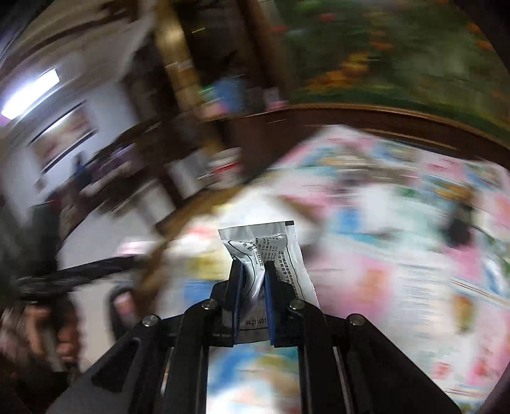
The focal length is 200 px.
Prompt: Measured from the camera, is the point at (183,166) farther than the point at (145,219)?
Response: Yes

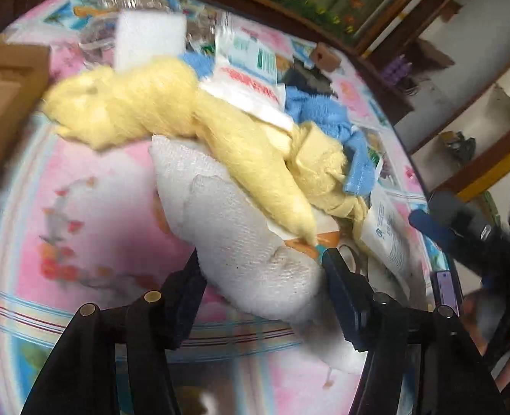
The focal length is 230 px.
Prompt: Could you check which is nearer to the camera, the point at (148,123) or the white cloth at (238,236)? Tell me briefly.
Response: Looks like the white cloth at (238,236).

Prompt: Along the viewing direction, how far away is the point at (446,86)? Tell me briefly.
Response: About 104 centimetres from the camera.

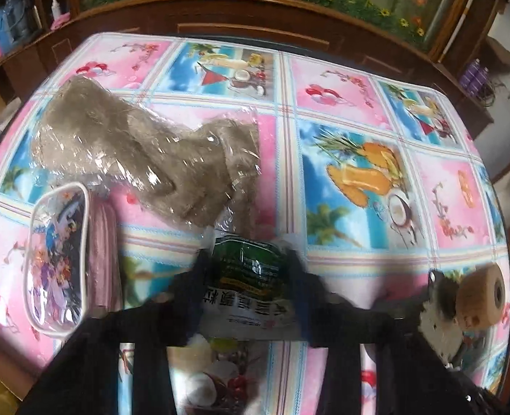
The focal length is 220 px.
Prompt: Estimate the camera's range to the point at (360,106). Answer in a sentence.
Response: It's 24 centimetres away.

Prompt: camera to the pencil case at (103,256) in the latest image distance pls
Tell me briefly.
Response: Roughly 10 centimetres.

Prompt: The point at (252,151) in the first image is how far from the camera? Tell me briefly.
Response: Approximately 172 centimetres.

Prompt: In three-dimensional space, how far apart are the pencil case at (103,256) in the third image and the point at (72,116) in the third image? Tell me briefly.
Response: Close to 9 centimetres.

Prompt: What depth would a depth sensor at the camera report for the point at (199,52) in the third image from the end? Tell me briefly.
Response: Estimated at 155 centimetres.

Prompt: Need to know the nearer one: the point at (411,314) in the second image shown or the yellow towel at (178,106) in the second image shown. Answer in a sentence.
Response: I'd say the point at (411,314) in the second image shown.

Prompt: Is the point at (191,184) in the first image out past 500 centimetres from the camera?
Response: No

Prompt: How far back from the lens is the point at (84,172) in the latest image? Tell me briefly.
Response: Estimated at 10 centimetres.

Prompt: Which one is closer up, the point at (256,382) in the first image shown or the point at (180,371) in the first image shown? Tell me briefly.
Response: The point at (180,371) in the first image shown.

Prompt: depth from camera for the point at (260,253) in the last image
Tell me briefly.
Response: Around 11 centimetres.

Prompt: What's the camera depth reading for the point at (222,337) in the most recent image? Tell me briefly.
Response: Depth: 11 centimetres.

